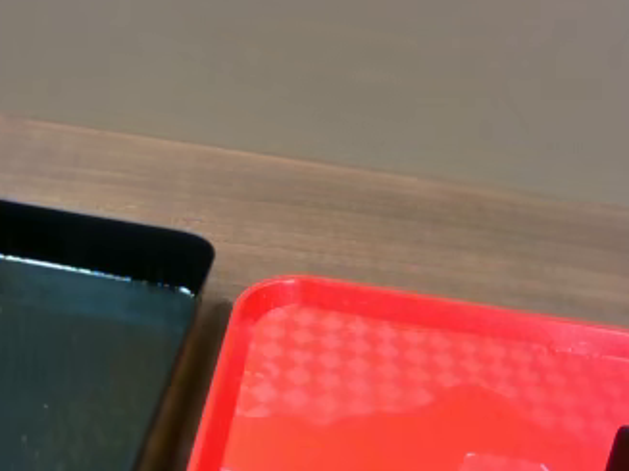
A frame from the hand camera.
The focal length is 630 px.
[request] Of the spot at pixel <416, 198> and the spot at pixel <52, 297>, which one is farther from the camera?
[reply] the spot at pixel <416, 198>
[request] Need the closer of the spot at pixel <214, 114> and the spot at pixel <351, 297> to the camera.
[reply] the spot at pixel <351, 297>
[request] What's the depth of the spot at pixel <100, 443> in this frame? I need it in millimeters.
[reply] 291 mm
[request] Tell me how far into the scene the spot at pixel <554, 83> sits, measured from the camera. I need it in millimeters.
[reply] 581 mm
